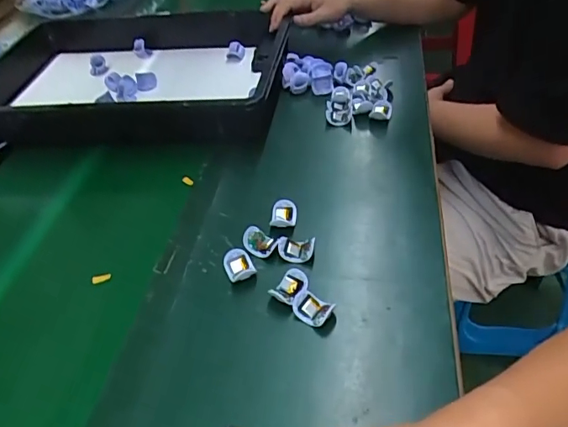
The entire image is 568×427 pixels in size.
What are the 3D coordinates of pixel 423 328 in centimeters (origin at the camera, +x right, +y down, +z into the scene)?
(13.9, 11.4, 47.5)

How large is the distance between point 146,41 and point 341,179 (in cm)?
59.0

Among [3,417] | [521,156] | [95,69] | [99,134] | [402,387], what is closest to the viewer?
[402,387]

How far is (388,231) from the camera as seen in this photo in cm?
58.4

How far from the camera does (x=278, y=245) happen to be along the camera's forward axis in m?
0.56

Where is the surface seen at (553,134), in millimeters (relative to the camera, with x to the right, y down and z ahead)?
(356, -104, 631)

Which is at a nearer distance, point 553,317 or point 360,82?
point 360,82

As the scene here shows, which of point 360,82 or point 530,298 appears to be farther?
point 530,298

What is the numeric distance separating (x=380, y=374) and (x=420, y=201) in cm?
27.0

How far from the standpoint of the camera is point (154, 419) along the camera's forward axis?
17.44 inches

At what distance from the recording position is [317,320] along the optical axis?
1.602 feet

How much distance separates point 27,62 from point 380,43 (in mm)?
786

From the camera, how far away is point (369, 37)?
1.02 m

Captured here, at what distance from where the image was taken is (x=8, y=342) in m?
0.63

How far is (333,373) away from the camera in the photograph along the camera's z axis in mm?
453

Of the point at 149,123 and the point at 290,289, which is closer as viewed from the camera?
the point at 290,289

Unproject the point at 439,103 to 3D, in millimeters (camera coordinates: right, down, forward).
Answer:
(256, -180, 783)

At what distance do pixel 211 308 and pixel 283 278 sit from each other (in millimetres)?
85

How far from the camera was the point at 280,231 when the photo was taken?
0.59 m

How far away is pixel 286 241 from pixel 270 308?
84 millimetres

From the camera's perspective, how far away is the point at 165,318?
0.51 metres

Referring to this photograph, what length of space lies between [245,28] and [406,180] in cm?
46.9

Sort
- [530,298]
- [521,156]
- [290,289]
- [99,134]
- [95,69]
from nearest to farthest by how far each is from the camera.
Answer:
[290,289], [521,156], [99,134], [95,69], [530,298]
